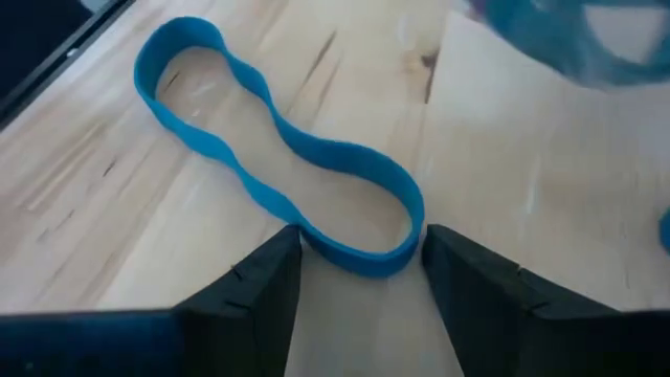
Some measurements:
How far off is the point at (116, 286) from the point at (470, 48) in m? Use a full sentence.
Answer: The distance of the point at (470, 48) from the point at (116, 286) is about 0.166 metres.
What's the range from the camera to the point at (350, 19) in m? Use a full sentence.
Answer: The point at (350, 19) has a depth from the camera of 0.169 metres.
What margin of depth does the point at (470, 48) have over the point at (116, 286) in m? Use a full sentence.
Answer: The front-to-back separation from the point at (116, 286) back to the point at (470, 48) is 0.040 metres.
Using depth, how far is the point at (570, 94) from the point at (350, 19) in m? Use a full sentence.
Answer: As the crow flies, the point at (570, 94) to the point at (350, 19) is 0.104 metres.
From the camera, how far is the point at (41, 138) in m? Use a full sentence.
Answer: In this image, the depth of the point at (41, 138) is roughly 0.147 metres.
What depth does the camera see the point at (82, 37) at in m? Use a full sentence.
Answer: From the viewpoint of this photo, the point at (82, 37) is 0.185 metres away.
